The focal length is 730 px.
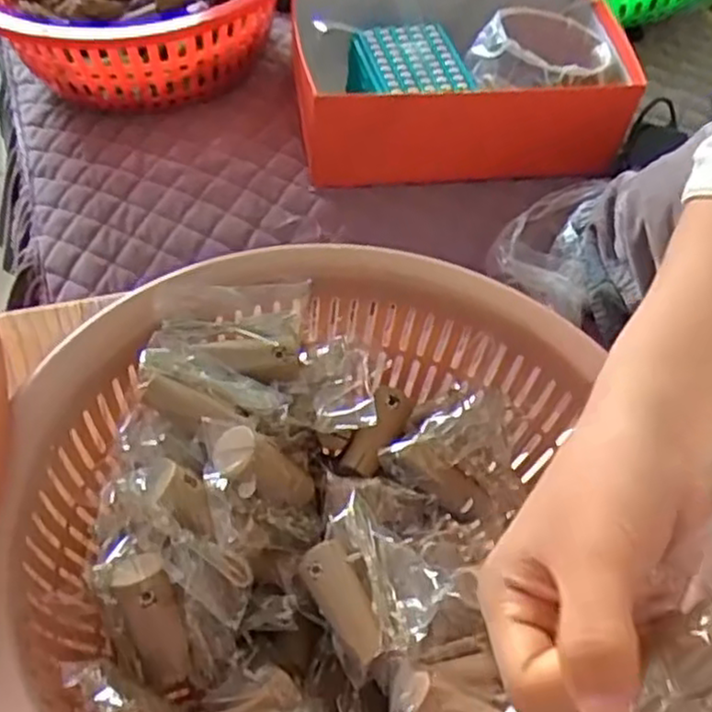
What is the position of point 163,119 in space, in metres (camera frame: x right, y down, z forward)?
(-0.188, -0.229, 0.721)

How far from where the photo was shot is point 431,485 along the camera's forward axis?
0.351 m

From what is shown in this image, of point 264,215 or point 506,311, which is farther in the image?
point 264,215

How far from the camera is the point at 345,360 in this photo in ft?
1.210

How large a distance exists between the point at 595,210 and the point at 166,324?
0.412 metres

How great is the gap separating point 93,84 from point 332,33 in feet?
0.735

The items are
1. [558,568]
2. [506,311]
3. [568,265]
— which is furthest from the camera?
[568,265]

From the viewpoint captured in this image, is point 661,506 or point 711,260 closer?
point 661,506

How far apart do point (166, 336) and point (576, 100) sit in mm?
489

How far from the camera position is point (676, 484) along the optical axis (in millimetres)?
239

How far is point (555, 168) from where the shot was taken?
2.376 feet

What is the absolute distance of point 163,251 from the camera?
639mm

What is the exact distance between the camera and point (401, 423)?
36.4 cm

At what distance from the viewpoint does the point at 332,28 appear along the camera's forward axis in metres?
0.679

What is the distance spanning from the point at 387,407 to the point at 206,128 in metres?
0.446

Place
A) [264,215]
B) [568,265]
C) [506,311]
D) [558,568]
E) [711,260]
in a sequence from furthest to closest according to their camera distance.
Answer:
[264,215], [568,265], [506,311], [711,260], [558,568]

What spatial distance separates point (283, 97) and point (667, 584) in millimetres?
625

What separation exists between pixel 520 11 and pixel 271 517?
615 mm

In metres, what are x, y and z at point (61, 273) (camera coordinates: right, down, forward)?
(-0.255, -0.071, 0.634)

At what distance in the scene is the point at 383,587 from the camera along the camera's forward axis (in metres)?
0.297

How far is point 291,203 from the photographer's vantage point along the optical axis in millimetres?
668

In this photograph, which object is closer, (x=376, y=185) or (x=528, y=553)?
(x=528, y=553)

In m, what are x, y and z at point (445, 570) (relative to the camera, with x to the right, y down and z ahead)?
(0.038, 0.091, 0.307)
